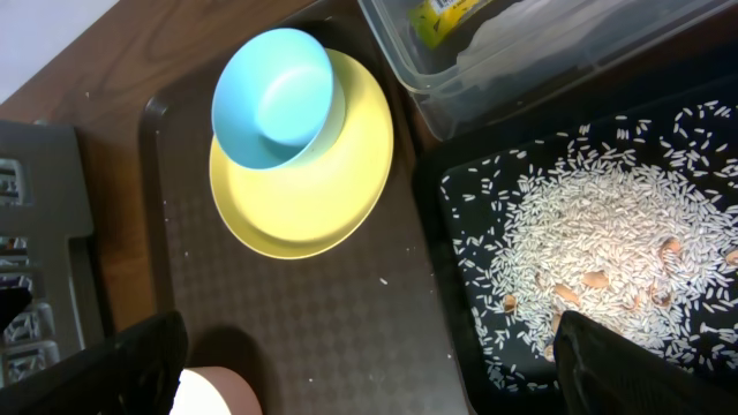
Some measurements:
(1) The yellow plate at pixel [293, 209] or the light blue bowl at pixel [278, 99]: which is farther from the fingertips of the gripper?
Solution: The light blue bowl
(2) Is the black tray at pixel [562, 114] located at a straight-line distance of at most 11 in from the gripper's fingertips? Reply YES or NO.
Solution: YES
